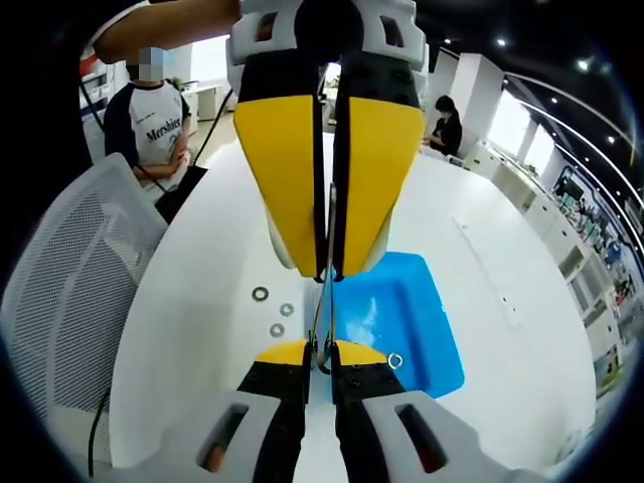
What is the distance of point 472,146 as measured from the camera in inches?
66.87

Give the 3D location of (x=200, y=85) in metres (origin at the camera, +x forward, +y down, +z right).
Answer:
(2.717, -3.136, -2.428)

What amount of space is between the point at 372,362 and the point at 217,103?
174.34 inches

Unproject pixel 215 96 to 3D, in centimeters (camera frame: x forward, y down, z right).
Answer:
(272.2, -266.3, -194.6)

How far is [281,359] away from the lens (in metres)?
0.082

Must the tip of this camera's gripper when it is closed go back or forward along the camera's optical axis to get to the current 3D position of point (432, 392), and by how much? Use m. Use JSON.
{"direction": "forward", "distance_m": 0.019}

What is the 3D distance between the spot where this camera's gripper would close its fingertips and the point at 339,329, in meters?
0.098

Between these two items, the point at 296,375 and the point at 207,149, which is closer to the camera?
the point at 296,375

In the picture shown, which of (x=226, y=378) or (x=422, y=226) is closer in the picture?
(x=226, y=378)

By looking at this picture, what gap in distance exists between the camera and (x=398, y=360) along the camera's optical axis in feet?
0.659

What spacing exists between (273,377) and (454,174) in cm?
88.3

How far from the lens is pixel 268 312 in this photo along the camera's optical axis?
0.728 feet

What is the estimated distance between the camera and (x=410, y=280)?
26.1 centimetres

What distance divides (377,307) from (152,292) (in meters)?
0.288

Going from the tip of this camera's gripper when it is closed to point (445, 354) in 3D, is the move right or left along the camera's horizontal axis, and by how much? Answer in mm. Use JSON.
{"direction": "right", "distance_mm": 120}

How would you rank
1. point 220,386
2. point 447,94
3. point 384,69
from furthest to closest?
point 447,94
point 220,386
point 384,69

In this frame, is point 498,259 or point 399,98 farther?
point 498,259

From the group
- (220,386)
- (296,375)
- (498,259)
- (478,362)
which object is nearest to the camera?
(296,375)

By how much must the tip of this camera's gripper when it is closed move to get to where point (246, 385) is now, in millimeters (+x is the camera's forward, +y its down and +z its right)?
(-63, -10, -33)

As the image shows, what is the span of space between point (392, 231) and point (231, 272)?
26.7cm

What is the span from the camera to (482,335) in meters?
0.234

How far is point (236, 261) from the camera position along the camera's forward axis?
0.262 metres

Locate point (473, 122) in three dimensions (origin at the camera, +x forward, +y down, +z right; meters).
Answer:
(2.769, -2.320, 2.788)

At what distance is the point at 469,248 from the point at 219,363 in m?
0.469

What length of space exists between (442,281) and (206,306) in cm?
33.3

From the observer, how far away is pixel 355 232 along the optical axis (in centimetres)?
5.2

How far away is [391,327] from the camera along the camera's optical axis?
230 millimetres
